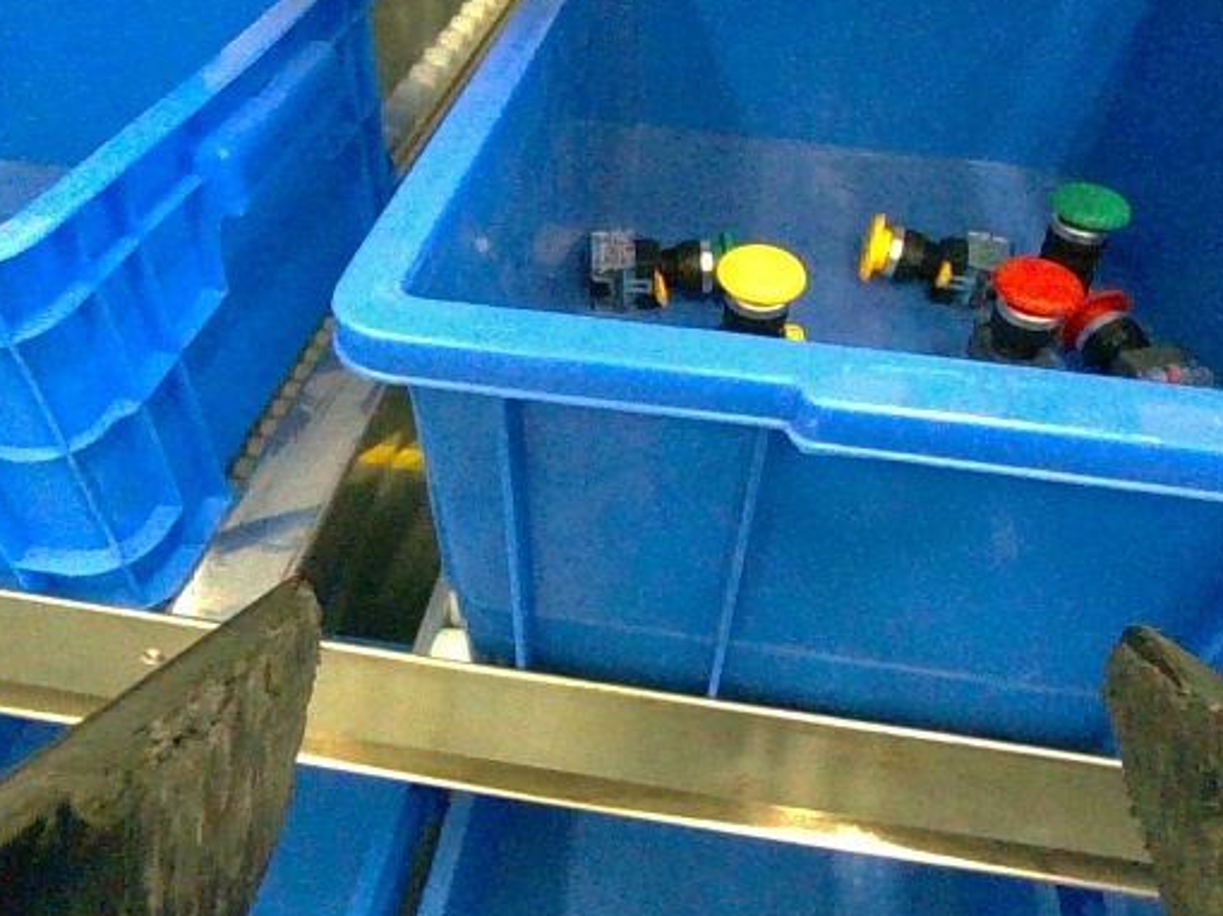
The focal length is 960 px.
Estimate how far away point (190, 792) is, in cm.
7.6
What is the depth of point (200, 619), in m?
0.332
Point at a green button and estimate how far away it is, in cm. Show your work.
Pixel: (1089, 207)
Endpoints: (1053, 207), (1128, 207)
Size in the image = 1128 - 1053 = 75 px
Actual size ≈ 3.8 cm
Distance = focal length × actual size / size in the image = 960 × 3.8 / 75 = 48.6 cm
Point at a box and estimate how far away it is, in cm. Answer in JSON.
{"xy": [866, 523], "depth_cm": 25.2}
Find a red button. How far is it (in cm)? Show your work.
Pixel: (1037, 286)
Endpoints: (996, 278), (1080, 299)
Size in the image = √((1080 - 996)² + (299 - 278)²) = 87 px
Actual size ≈ 3.9 cm
Distance = focal length × actual size / size in the image = 960 × 3.9 / 87 = 43.0 cm
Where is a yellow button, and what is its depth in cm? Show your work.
Pixel: (758, 274)
Endpoints: (718, 276), (806, 276)
Size in the image = 806 - 718 = 88 px
Actual size ≈ 4.0 cm
Distance = focal length × actual size / size in the image = 960 × 4.0 / 88 = 43.6 cm
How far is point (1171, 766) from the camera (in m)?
0.090
